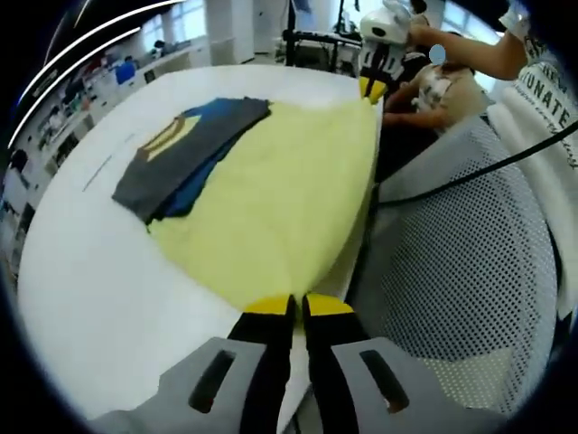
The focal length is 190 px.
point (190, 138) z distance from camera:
29 centimeters.
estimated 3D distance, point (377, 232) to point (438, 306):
12 centimeters.
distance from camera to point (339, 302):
10 centimeters.
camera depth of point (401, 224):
18 centimeters.
